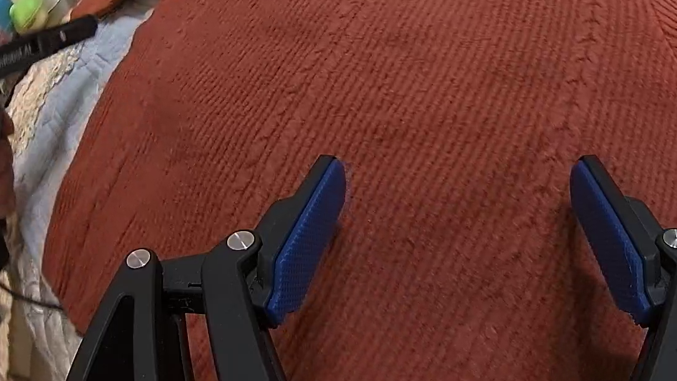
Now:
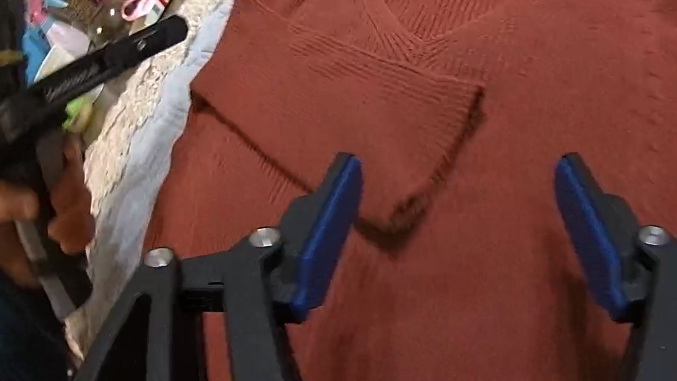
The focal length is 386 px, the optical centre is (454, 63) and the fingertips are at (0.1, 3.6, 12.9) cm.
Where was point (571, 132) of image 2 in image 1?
[525, 22]
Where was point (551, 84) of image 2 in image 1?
out of view
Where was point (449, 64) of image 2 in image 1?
out of view
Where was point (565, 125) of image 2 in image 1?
[520, 16]
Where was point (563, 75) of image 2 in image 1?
out of view
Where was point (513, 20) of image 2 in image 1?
out of view
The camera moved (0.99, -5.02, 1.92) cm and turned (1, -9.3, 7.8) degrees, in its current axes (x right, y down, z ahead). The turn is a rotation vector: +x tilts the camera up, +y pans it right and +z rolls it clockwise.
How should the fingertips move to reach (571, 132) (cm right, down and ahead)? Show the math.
Same point in image 1: (525, 22)
Lens distortion: small
Without the rotation = (525, 22) rotated by (-1, 9.3, -7.8) degrees = (586, 13)
Parallax in y = 13 - 132 = -119 px
Pixels from centre = 13 - 63 = -50 px
Depth = (focal length * move down - pixels from centre * move ahead) / parallax = (386 * (-5.02) - (-50) * 1.92) / (-119) = (-1937.72 - (-96)) / (-119) = -1841.72 / (-119) = 15.5 cm
Right of the camera ~ 4.9 cm
Down from the camera ~ 2.9 cm
Offset = (right, down, depth) - fingertips = (4.9, 2.9, 15.5) - (0.1, 3.6, 12.9) = (4.8, -0.7, 2.6) cm
Between the fingers? no
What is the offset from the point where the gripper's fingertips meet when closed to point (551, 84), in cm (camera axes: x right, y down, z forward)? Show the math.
Same point in image 1: out of view, so can't triangulate
Depth ~ 16.5 cm
Right of the camera ~ 4.3 cm
Down from the camera ~ 0.9 cm
Offset = (right, down, depth) - fingertips = (4.3, 0.9, 16.5) - (0.1, 3.6, 12.9) = (4.2, -2.7, 3.6) cm
Between the fingers? no
